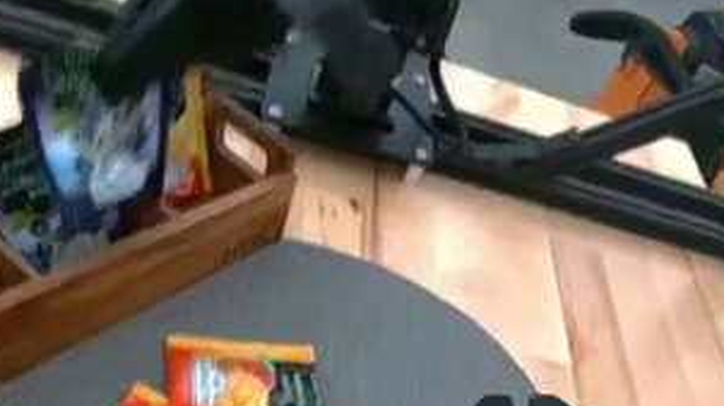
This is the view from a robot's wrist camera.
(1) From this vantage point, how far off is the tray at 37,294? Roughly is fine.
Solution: ~14in
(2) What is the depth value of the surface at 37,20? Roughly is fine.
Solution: ~22in
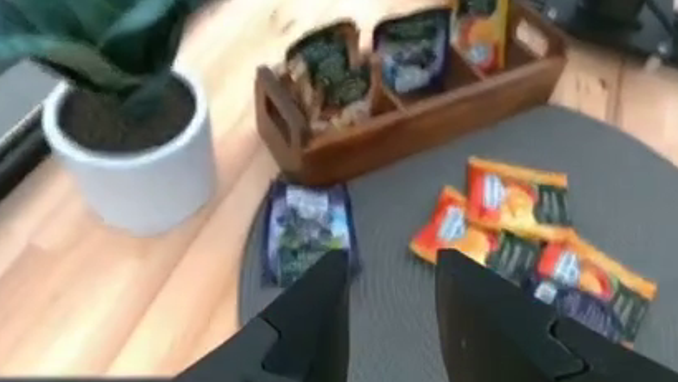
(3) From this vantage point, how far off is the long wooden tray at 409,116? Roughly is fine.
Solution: ~15in
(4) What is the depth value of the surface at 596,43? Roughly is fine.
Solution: ~21in
